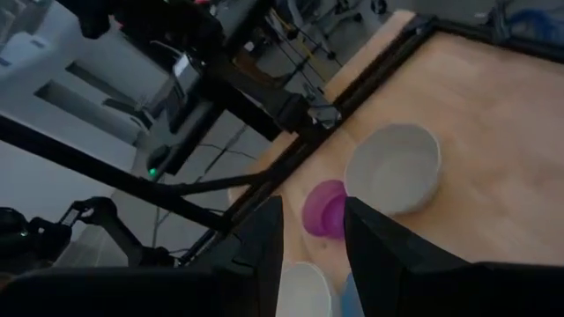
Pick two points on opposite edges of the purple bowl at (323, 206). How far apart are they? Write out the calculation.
Physical span ≈ 11.9 cm
Opposite edges: (322, 236), (325, 181)
Span in the image = √((325 − 322)² + (236 − 181)²) = 55 px
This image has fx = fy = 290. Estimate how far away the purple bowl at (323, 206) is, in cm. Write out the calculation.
Distance from the camera = focal length × physical span / span in the image = 290 × 11.9 / 55 = 62.7 cm
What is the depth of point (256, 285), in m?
0.06
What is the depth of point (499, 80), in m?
0.49
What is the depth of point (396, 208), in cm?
50.1
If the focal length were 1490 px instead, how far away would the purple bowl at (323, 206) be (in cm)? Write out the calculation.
Distance from the camera = focal length × physical span / span in the image = 1490 × 11.9 / 55 = 322.4 cm
